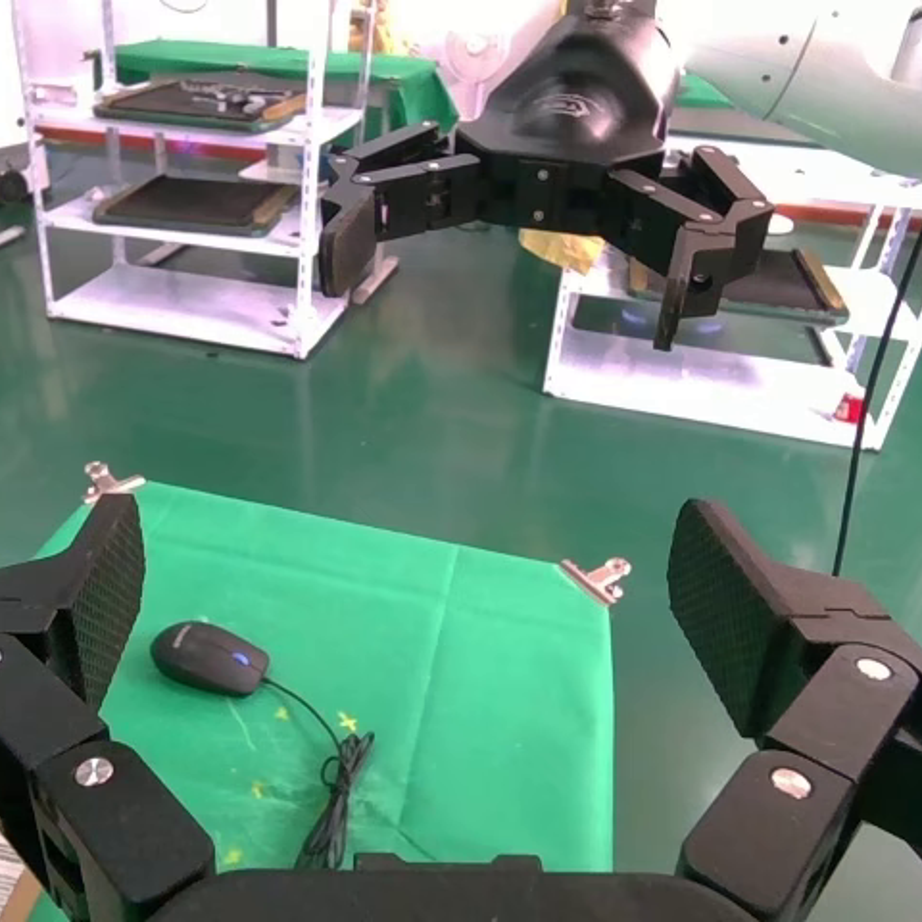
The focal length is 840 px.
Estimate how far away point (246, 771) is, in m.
0.661
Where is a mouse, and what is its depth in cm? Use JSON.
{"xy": [208, 661], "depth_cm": 70.9}
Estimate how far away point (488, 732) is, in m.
0.706
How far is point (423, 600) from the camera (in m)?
0.834
